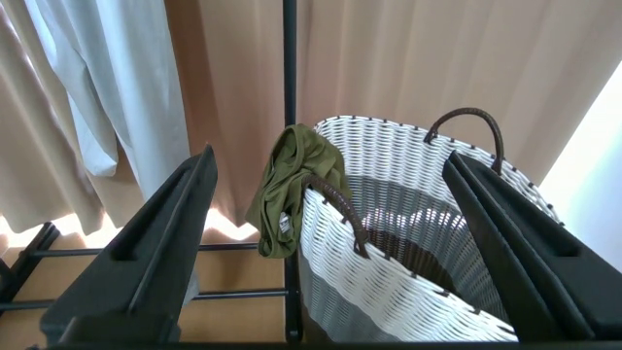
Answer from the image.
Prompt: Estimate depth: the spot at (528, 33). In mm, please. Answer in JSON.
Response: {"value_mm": 709}

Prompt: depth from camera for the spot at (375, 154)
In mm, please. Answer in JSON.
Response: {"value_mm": 709}

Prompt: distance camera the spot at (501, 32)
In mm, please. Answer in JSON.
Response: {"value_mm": 724}

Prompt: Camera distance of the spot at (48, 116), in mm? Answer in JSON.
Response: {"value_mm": 739}

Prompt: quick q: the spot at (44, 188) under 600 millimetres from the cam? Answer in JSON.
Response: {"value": false}

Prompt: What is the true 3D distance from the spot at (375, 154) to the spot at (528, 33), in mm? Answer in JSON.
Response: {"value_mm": 448}

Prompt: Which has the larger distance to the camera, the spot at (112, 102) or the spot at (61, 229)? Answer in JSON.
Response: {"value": "spot at (61, 229)"}

